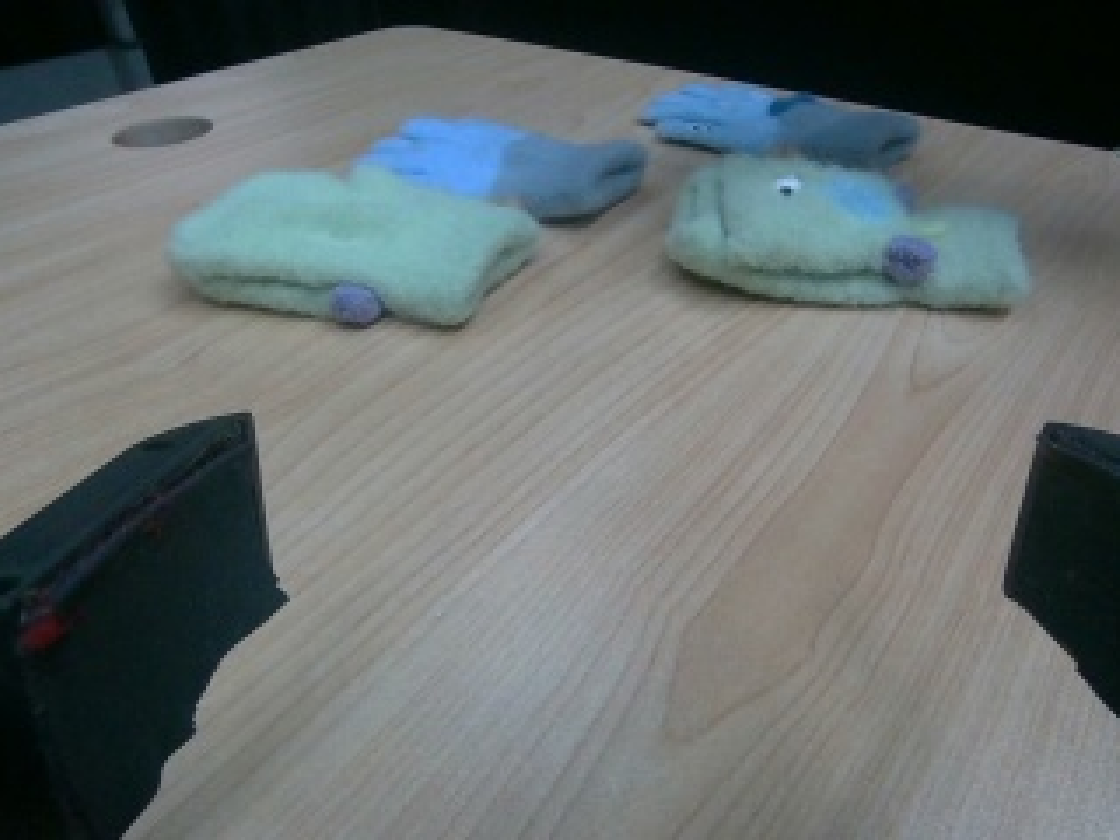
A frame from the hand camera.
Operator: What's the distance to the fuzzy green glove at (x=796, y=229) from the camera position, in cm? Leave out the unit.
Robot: 24.1
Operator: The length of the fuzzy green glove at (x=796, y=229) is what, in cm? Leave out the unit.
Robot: 11.2
